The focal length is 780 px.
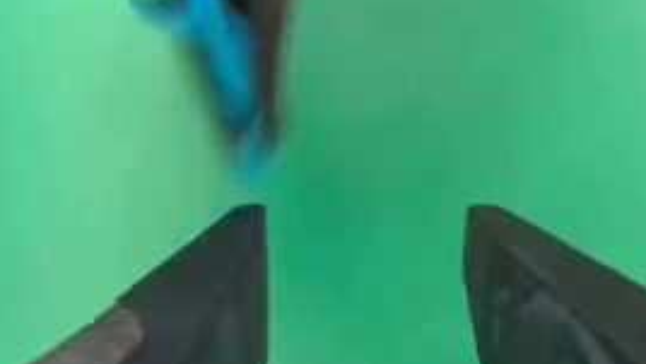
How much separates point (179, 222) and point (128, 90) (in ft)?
0.193

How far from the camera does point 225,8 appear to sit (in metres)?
0.175

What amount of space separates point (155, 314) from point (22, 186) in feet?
0.723

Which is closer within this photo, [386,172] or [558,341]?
[558,341]

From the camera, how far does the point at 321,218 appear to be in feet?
0.875

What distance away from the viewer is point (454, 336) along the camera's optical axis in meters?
0.249

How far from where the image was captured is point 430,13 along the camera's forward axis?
303mm

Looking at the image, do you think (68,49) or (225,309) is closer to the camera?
(225,309)

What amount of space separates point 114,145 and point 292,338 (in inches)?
3.76

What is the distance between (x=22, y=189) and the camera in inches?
10.79

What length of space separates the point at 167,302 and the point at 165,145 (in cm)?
21.0

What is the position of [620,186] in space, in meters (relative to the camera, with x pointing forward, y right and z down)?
(0.269, 0.101, 0.001)

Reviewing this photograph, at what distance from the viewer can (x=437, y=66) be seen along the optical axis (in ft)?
0.957

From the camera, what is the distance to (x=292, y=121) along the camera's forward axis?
0.283 m

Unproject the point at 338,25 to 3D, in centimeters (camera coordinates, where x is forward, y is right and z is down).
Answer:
(30.1, 0.6, -6.1)

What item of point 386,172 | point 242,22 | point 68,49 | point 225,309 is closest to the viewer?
point 225,309

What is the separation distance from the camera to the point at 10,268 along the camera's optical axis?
0.261 metres

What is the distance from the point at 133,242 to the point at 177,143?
3.9 cm

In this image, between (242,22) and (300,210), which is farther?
(300,210)

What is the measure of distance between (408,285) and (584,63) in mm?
110

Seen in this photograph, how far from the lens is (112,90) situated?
0.291 meters

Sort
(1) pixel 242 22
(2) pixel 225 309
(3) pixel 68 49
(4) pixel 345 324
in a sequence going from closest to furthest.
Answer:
(2) pixel 225 309, (1) pixel 242 22, (4) pixel 345 324, (3) pixel 68 49

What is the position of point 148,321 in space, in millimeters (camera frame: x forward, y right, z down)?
(72, -16, 13)
